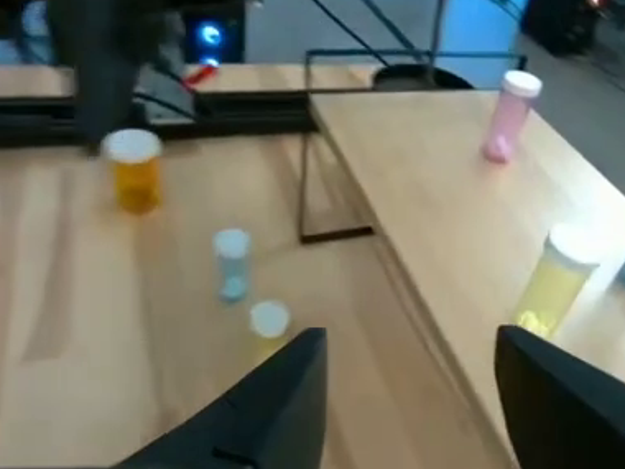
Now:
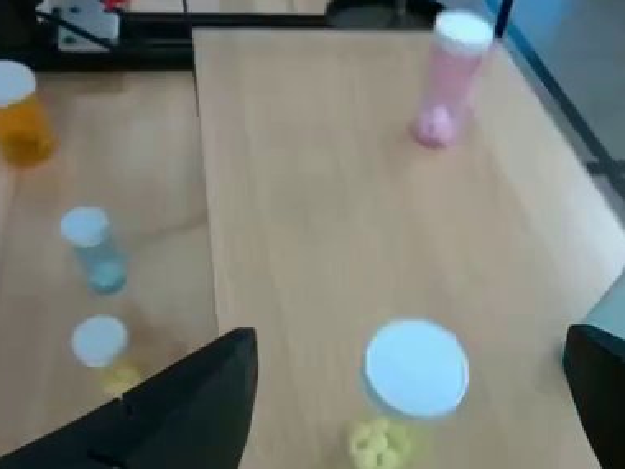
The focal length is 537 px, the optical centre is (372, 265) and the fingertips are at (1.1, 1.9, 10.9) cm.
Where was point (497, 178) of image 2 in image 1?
[547, 180]
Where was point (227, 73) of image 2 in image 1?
[345, 122]
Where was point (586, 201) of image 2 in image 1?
[607, 193]
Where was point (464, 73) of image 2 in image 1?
[522, 111]
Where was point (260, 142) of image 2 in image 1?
[390, 165]
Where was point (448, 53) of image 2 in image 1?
[512, 97]
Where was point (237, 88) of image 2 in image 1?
[355, 131]
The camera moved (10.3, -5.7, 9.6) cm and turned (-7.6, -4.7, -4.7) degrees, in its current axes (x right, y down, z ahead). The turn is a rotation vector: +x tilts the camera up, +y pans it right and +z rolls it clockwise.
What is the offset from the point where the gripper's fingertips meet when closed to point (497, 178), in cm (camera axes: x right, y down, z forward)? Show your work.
Same point in image 1: (547, 180)
Lens distortion: small
With the camera's turn undone = (547, 180) rotated by (7.6, 4.7, 4.7) degrees = (613, 119)
Shift in x = 613 - 497 = 116 px
Pixels from centre = 613 - 372 = 241 px
Depth = (focal length * move right - pixels from centre * move ahead) / shift = (537 * 10.3 - 241 * 9.6) / 116 = (5531.1 - 2313.6) / 116 = 3217.5 / 116 = 27.7 cm
Right of the camera = (x - centre x) * depth / focal length = (497 - 372) * 27.7 / 537 = 6.4 cm
Down from the camera = (y - centre y) * depth / focal length = (178 - 265) * 27.7 / 537 = -4.5 cm
Offset = (right, down, depth) - fingertips = (6.4, -4.5, 27.7) - (1.1, 1.9, 10.9) = (5.3, -6.4, 16.8) cm
Between the fingers? no
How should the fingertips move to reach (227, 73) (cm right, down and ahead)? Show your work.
Same point in image 1: (345, 122)
Lens distortion: small
With the camera's turn undone = (345, 122) rotated by (7.6, 4.7, 4.7) degrees = (404, 42)
Shift in x = 404 - 227 = 177 px
Pixels from centre = 404 - 372 = 32 px
Depth = (focal length * move right - pixels from centre * move ahead) / shift = (537 * 10.3 - 32 * 9.6) / 177 = (5531.1 - 307.2) / 177 = 5223.9 / 177 = 29.5 cm
Right of the camera = (x - centre x) * depth / focal length = (227 - 372) * 29.5 / 537 = -8.0 cm
Down from the camera = (y - centre y) * depth / focal length = (73 - 265) * 29.5 / 537 = -10.5 cm
Offset = (right, down, depth) - fingertips = (-8.0, -10.5, 29.5) - (1.1, 1.9, 10.9) = (-9.1, -12.4, 18.6) cm
Between the fingers? no
